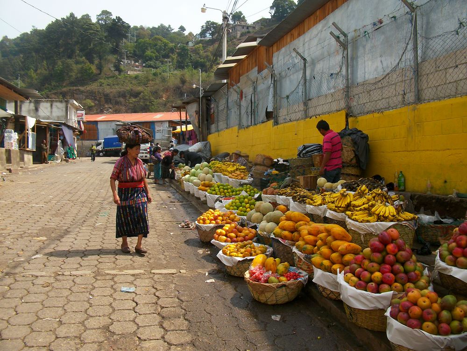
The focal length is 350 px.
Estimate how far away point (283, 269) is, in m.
4.125
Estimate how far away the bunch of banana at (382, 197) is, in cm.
462.5
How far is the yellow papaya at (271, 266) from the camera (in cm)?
419.1
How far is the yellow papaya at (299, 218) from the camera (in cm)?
488.3
